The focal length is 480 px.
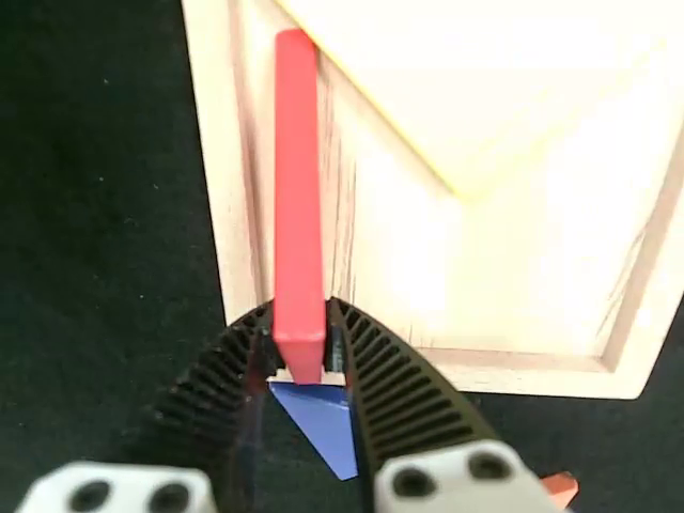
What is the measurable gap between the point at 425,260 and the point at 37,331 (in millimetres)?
118

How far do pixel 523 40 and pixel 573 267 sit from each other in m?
0.062

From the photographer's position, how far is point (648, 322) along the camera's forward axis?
13.4 centimetres

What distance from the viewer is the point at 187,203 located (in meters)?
0.125

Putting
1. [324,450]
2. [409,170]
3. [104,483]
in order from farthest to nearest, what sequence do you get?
[324,450]
[409,170]
[104,483]

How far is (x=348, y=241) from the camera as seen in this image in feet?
0.421

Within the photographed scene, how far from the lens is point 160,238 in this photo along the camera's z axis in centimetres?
13.1

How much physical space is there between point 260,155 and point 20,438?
0.140 meters

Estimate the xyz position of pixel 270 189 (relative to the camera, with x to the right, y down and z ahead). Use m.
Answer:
(-0.017, -0.015, 0.124)

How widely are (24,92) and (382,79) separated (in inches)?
3.21

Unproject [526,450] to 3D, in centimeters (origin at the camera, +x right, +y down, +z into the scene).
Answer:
(6.6, 7.1, 17.0)

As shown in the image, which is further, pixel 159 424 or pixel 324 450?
pixel 324 450

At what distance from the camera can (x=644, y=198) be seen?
12.0 cm

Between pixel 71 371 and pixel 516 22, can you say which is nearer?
pixel 516 22

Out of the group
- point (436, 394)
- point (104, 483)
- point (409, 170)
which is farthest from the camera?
point (409, 170)

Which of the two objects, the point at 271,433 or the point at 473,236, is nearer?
the point at 473,236

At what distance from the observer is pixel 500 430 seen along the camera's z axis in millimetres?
166

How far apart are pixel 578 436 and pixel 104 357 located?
0.522ft

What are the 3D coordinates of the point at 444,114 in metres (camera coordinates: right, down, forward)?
(0.024, -0.030, 0.110)

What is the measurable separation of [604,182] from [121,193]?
12.0 centimetres

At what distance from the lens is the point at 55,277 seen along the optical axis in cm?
13.8

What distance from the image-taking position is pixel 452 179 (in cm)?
11.6

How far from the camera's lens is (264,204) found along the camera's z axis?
12.5 centimetres
